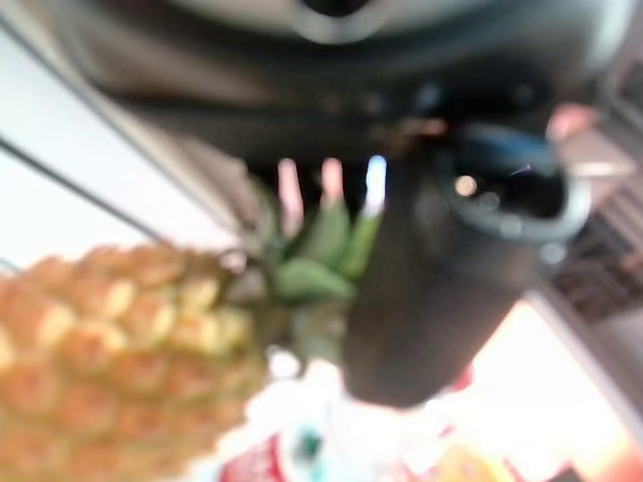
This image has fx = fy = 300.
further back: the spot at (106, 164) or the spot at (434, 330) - The spot at (106, 164).
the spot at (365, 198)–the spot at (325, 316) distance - 40mm.
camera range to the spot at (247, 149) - 65mm.
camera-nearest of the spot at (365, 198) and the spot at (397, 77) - The spot at (397, 77).
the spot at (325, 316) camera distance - 89mm.
